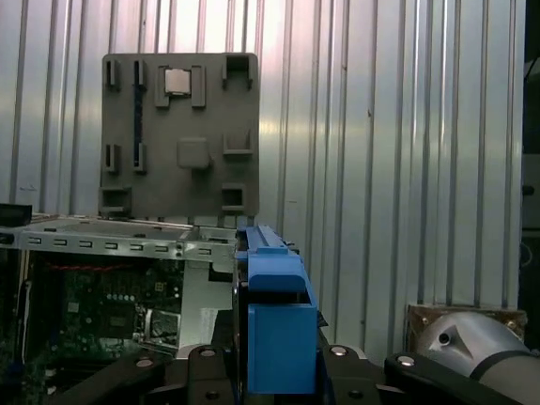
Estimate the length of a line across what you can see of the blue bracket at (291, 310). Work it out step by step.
True size ≈ 2.1 cm
Edges: (248, 310), (316, 310)
Size in pixels = 316 − 248 = 68 px
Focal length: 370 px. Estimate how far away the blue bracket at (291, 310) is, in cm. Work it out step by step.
Depth = focal length × true size ÷ size in pixels = 370 × 2.1 ÷ 68 = 11.4 cm
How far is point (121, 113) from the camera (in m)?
0.493
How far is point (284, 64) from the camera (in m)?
0.516
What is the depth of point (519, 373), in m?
0.380
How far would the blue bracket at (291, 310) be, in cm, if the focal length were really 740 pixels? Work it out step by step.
Depth = focal length × true size ÷ size in pixels = 740 × 2.1 ÷ 68 = 22.9 cm
